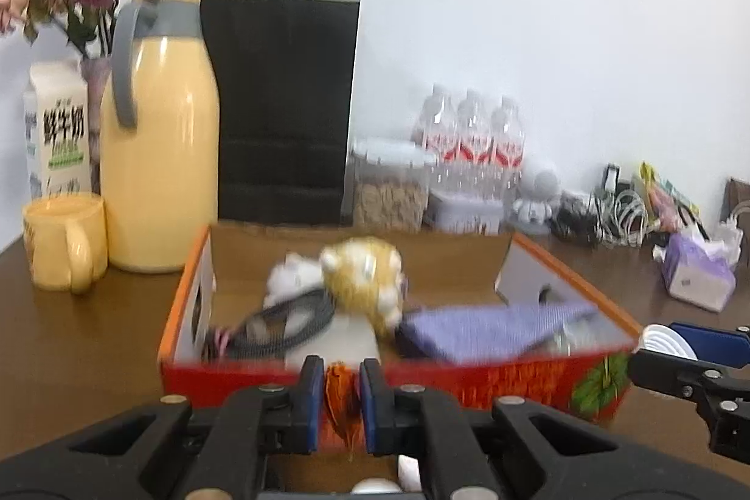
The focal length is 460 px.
nearer item, the yellow mug vs the purple cloth seen at (455, 334): The purple cloth.
Distance (the yellow mug seen at (64, 227), the yellow plush toy seen at (361, 270)): 0.292m.
true width of the yellow plush toy: 0.055m.
the yellow plush toy depth: 0.315m.
